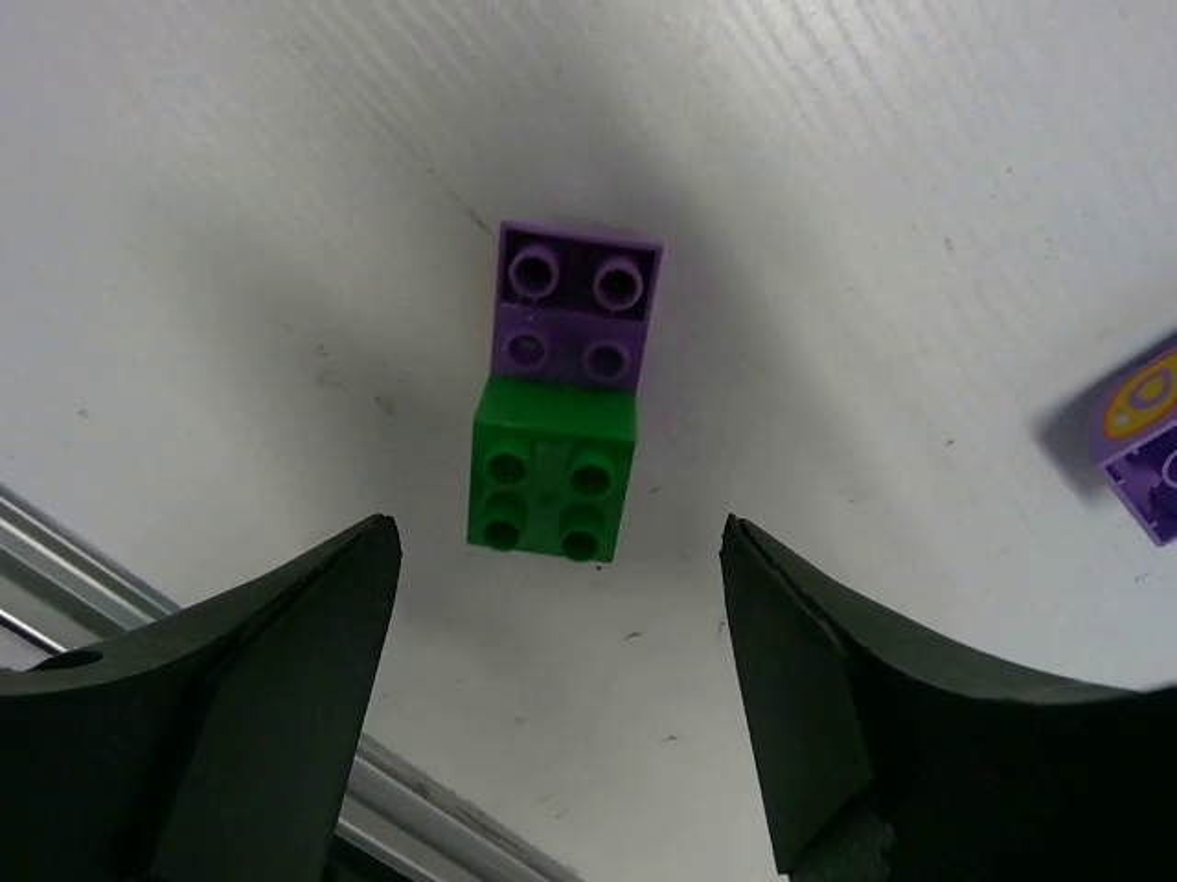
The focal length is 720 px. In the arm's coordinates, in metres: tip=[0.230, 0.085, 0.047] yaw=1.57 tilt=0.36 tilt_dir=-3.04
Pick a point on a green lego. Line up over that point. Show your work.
Green lego: at (554, 445)
Where the gripper would land: (558, 532)
Gap right in the picture ≈ 0.000 m
Gap up in the picture ≈ 0.020 m
Picture right, in the arm's axes = (cos(yaw), sin(yaw)) = (cos(1.57), sin(1.57)) = (0.001, 1.000)
Picture up, in the arm's axes = (-sin(yaw), cos(yaw)) = (-1.000, 0.001)
Move = gap right × picture right + gap up × picture up = 0.000 × (0.001, 1.000) + 0.020 × (-1.000, 0.001) = (-0.020, 0.000) m
Goal = tip + move = (0.230, 0.085) + (-0.020, 0.000) = (0.210, 0.085) m
Distance to move = √((-0.020)² + 0.000²) = 0.02000 m
Lined up to begin with (within 0.02 m)? 0.02000 ≥ 0.02, so no
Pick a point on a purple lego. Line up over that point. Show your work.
Purple lego: at (574, 302)
Where the gripper would land: (558, 532)
Gap right in the picture ≈ 0.002 m
Gap up in the picture ≈ 0.043 m
Picture right, in the arm's axes = (cos(yaw), sin(yaw)) = (cos(1.57), sin(1.57)) = (0.001, 1.000)
Picture up, in the arm's axes = (-sin(yaw), cos(yaw)) = (-1.000, 0.001)
Move = gap right × picture right + gap up × picture up = 0.002 × (0.001, 1.000) + 0.043 × (-1.000, 0.001) = (-0.043, 0.002) m
Goal = tip + move = (0.230, 0.085) + (-0.043, 0.002) = (0.187, 0.087) m
Distance to move = √((-0.043)² + 0.002²) = 0.043 m
Lined up to begin with (within 0.02 m)? 0.043 ≥ 0.02, so no
